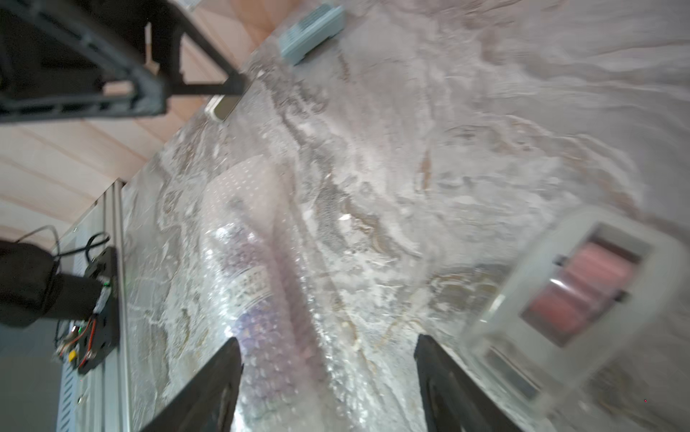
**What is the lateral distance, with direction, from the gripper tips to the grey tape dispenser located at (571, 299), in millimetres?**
right 136

